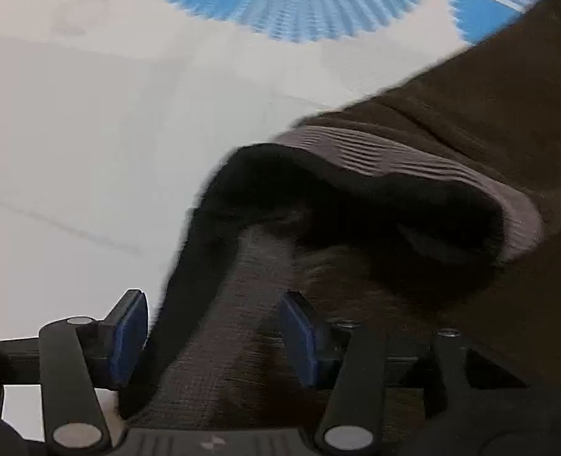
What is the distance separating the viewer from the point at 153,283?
259mm

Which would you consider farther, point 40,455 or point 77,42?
point 77,42

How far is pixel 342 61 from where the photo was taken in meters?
0.337

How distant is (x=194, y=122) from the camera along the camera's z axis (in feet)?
0.997

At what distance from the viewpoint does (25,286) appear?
0.250m

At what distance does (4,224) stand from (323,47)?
0.268m

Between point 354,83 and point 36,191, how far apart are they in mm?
239

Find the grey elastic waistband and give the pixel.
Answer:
(402, 159)

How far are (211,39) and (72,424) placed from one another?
326 millimetres

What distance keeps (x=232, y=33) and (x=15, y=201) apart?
20.7cm

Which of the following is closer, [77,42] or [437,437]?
[437,437]

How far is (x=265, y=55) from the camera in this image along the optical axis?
13.07 inches

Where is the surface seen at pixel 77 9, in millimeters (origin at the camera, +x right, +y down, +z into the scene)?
(-173, -190, 342)

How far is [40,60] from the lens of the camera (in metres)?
0.317

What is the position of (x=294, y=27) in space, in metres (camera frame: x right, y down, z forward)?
(0.014, -0.159, 0.347)

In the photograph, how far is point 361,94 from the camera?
1.070 ft

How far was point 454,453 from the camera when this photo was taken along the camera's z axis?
0.060 metres
